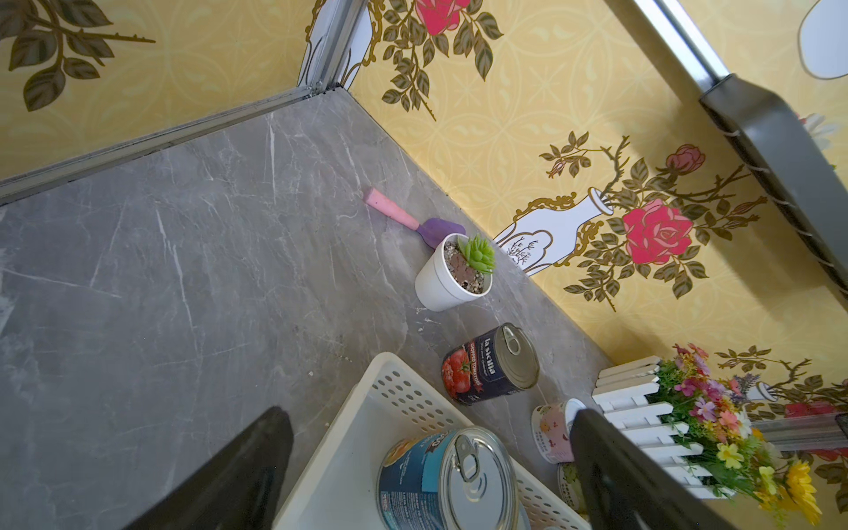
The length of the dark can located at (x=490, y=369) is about 12.5 centimeters.
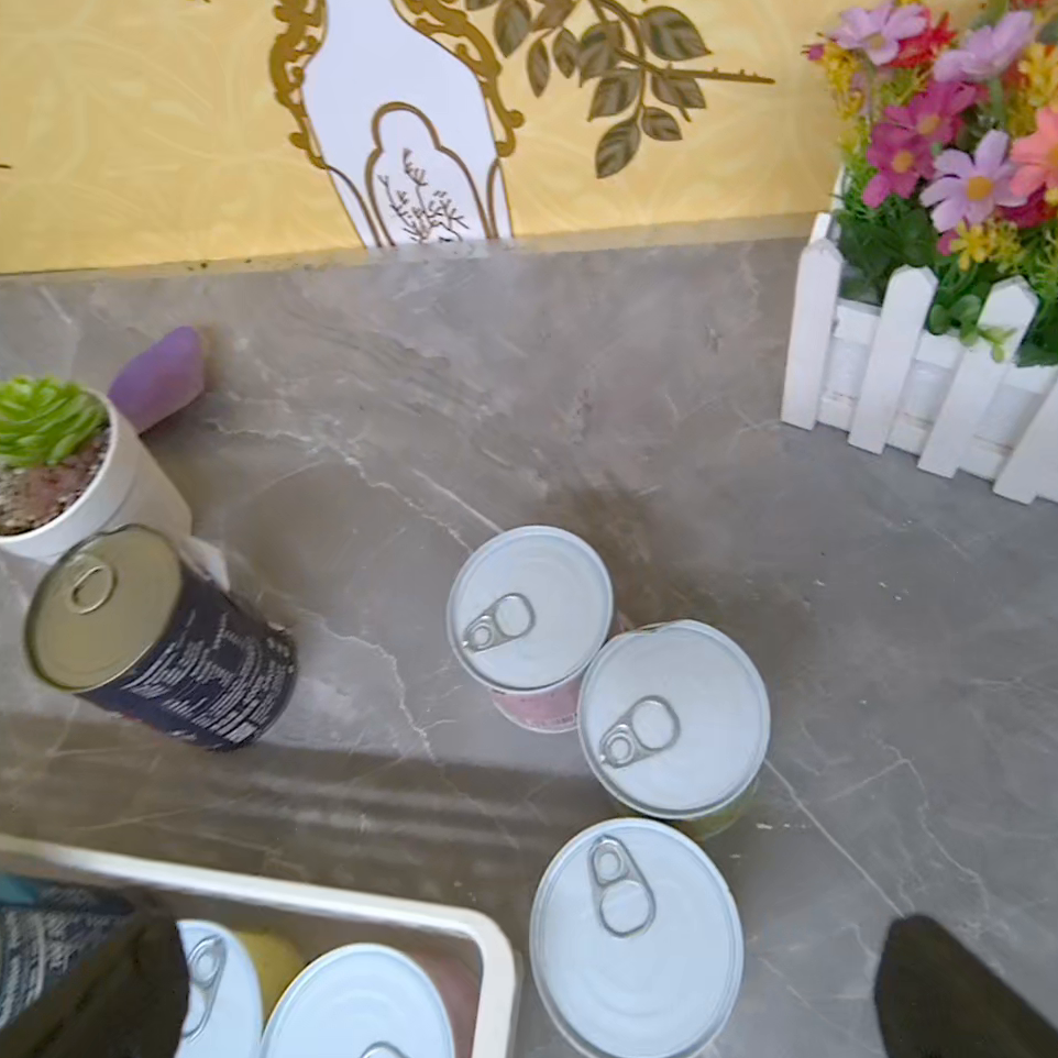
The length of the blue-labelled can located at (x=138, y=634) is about 12.6 centimeters.
